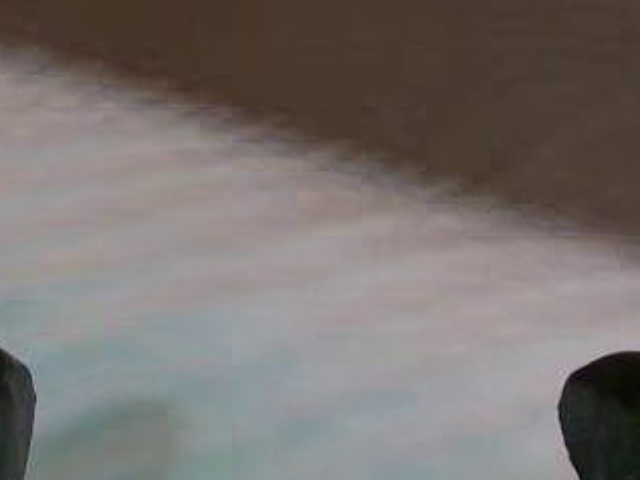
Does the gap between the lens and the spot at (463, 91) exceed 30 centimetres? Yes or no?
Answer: Yes
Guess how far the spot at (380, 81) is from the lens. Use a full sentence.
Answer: Looking through the camera, the spot at (380, 81) is about 42.3 centimetres away.
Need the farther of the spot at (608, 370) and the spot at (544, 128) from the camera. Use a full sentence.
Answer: Comparing the spot at (608, 370) with the spot at (544, 128), the object at greater depth is the spot at (544, 128).
